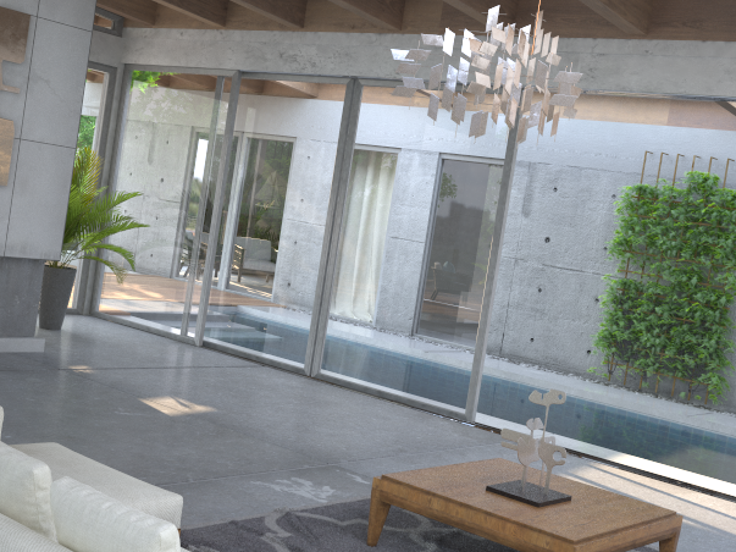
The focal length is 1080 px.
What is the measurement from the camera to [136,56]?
1166 centimetres

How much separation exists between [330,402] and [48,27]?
147 inches

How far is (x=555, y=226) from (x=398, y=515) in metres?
7.91

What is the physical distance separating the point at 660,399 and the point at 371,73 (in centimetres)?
501

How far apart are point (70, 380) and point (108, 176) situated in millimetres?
4214

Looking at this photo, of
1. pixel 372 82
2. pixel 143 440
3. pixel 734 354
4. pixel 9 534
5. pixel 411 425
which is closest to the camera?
pixel 9 534

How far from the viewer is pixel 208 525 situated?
16.8 ft

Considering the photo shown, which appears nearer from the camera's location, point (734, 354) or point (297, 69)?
point (297, 69)

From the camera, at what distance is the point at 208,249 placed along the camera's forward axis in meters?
10.8

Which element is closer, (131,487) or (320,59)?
(131,487)

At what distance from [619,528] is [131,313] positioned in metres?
7.75

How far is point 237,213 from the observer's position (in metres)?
10.7

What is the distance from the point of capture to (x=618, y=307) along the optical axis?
40.2ft

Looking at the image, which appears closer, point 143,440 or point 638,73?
point 143,440

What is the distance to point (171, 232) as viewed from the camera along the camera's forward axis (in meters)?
11.2

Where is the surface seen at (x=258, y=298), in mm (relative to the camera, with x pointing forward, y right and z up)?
(10454, -1042, -215)

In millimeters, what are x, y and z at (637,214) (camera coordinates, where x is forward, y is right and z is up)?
(12144, 3073, 704)

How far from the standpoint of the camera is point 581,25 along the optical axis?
8085 millimetres

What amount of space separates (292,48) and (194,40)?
1.41 meters

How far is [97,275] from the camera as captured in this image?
12.0 m

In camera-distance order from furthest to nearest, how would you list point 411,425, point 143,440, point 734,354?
point 734,354
point 411,425
point 143,440

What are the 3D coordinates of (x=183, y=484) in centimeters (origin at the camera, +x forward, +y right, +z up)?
(579, -96, -109)

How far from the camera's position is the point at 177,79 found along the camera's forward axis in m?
11.3
